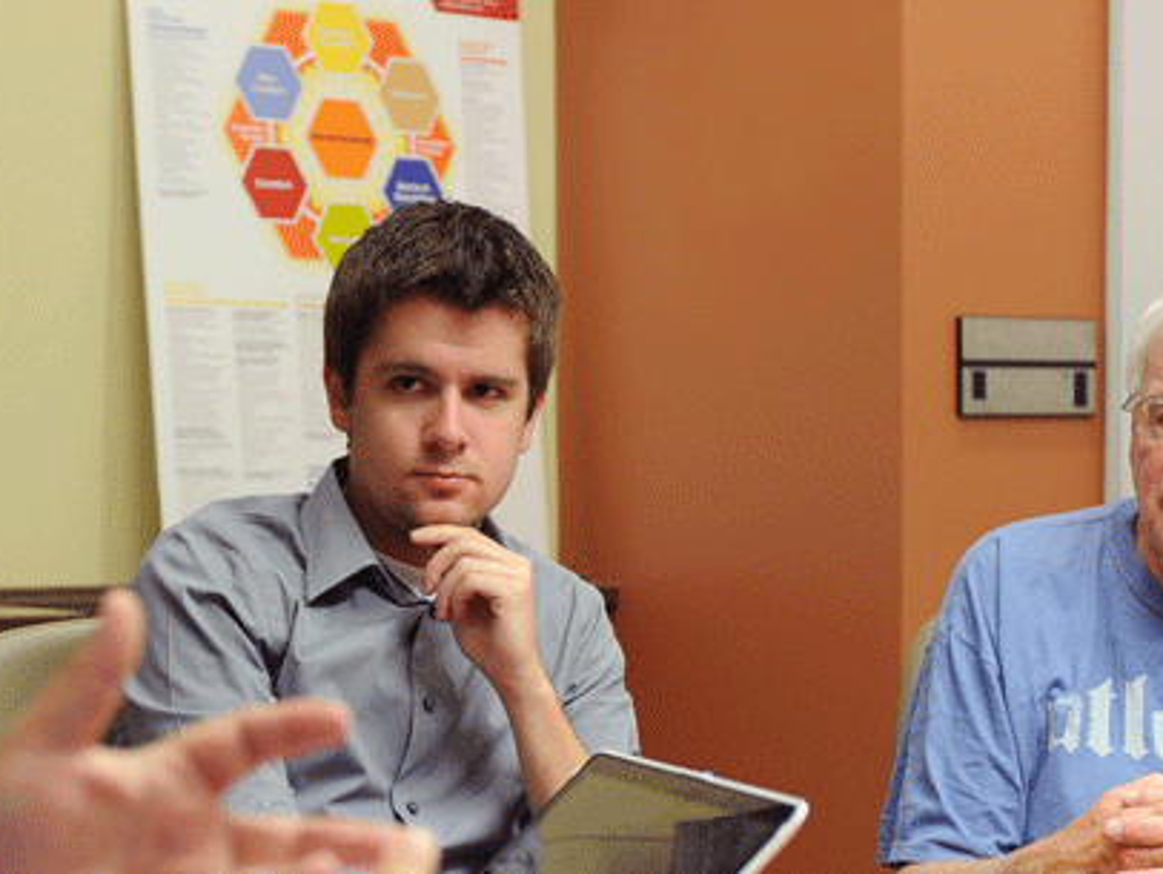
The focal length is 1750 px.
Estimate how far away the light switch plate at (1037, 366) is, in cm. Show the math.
Edge pixels: (955, 366), (1099, 366)
Real span ~ 21.4 cm
Apparent span = 1099 - 955 = 144 px
Distance from the camera = focal length * real span / apparent span = 1750 * 21.4 / 144 = 260.1 cm
